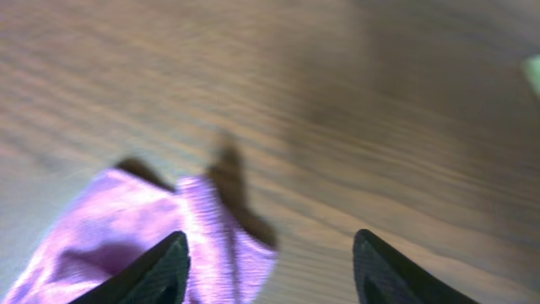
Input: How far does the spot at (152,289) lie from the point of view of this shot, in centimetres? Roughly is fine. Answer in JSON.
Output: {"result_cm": 7}
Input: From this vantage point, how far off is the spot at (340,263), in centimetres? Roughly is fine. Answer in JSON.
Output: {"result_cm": 21}
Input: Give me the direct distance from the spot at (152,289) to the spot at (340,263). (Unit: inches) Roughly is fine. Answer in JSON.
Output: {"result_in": 7}
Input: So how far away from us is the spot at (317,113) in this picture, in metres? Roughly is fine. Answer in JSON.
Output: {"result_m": 0.21}
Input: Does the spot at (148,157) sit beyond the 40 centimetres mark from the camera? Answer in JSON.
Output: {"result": false}
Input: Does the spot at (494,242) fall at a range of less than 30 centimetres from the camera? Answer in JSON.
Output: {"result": true}
